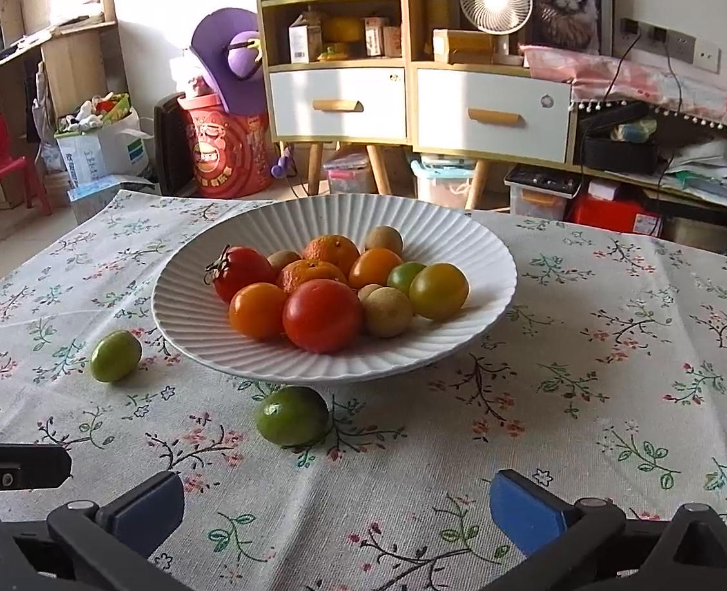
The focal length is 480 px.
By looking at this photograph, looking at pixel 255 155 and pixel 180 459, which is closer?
pixel 180 459

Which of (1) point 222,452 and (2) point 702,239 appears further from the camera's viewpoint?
(2) point 702,239

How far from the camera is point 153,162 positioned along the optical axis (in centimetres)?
151.7

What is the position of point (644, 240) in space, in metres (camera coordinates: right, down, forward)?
(0.247, -0.056, 0.369)

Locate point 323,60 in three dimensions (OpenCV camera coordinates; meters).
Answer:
(-0.094, -0.608, 1.125)

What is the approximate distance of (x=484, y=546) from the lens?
0.160 meters

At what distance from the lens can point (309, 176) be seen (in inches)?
51.40

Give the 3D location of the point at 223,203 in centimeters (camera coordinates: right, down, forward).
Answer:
(-14.5, -10.0, 48.7)

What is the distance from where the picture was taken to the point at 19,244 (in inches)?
53.78

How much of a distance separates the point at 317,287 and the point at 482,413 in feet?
0.327

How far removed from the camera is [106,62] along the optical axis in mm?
1558

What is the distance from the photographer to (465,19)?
1.078 meters

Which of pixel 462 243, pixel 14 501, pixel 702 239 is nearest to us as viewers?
pixel 14 501

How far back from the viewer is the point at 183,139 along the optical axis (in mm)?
1366

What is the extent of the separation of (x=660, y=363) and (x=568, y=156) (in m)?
0.917

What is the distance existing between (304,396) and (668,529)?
163mm

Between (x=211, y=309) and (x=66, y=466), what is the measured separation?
0.125 meters

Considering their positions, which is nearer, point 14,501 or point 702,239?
point 14,501

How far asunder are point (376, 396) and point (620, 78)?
1047 millimetres

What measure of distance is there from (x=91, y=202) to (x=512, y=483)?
1519 millimetres

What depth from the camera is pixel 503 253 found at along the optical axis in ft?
0.901

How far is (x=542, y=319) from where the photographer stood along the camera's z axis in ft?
0.933

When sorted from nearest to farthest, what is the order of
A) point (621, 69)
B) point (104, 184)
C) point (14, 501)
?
point (14, 501), point (621, 69), point (104, 184)
